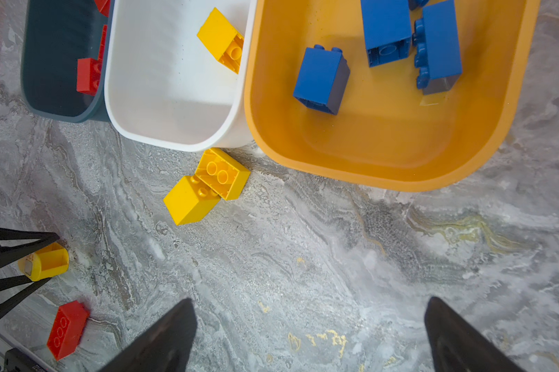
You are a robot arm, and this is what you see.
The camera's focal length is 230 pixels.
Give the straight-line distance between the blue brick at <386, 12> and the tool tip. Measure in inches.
7.3 in

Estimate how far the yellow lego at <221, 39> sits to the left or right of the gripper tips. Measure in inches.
3.1 in left

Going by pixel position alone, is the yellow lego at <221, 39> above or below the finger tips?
above

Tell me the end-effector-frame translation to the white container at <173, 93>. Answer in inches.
6.2 in left; 1.8 in up; 9.2 in forward

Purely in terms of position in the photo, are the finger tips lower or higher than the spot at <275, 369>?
higher

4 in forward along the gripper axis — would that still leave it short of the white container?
yes

